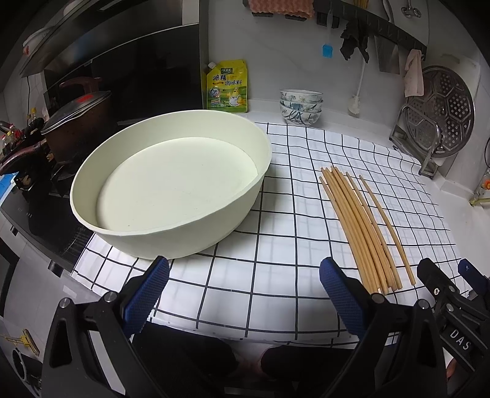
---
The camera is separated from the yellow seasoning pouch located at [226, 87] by 49.1 centimetres.
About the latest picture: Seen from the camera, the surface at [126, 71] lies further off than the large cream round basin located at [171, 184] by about 13.5 centimetres.
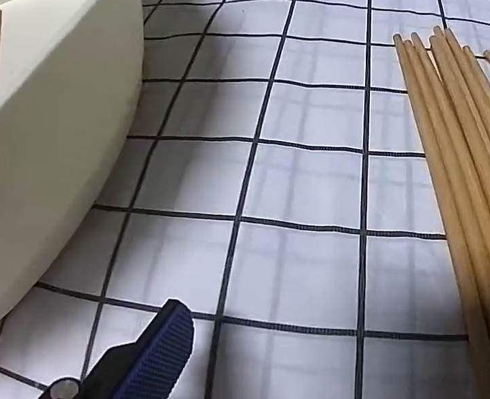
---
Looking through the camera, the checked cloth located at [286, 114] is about 18.8 centimetres away.
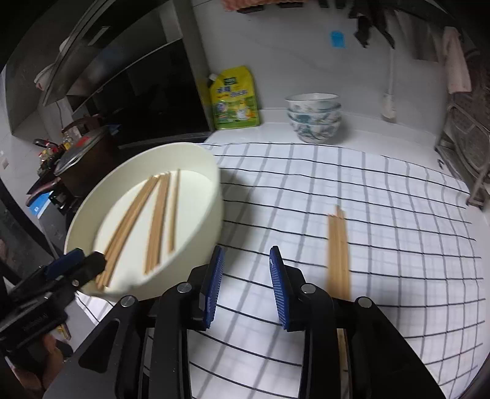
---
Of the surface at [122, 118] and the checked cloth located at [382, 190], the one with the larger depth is the surface at [122, 118].
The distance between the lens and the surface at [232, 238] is 25.6 centimetres.
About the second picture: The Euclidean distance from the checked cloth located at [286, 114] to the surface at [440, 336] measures 11.6 centimetres.
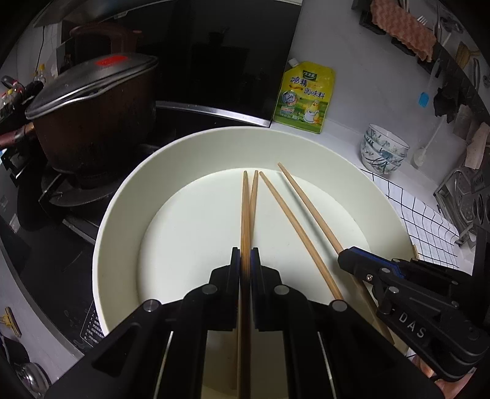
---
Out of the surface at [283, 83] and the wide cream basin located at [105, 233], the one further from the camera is the surface at [283, 83].
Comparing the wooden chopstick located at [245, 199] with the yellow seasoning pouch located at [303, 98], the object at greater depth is the yellow seasoning pouch.
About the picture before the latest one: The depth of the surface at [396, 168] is 25.9 centimetres.
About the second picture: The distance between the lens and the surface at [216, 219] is 16.2 centimetres.
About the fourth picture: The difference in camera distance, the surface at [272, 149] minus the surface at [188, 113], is -16.3 centimetres.
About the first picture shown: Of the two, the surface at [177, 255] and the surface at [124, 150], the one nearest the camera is the surface at [177, 255].
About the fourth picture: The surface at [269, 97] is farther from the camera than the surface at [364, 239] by 14.9 centimetres.
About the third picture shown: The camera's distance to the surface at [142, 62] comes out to 35.4 centimetres.
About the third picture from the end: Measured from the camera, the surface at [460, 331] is 12.3 centimetres away.
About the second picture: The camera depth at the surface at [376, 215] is 15.3 centimetres.
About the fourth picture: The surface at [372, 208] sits 19.9 centimetres from the camera.
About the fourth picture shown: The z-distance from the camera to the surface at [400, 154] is 29.3 centimetres.
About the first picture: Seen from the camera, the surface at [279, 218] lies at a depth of 25.0 centimetres.
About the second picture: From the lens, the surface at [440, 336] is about 12.4 centimetres away.
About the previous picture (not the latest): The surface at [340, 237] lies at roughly 22.1 centimetres from the camera.
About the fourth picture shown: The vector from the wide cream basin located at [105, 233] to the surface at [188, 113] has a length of 38.0 centimetres.
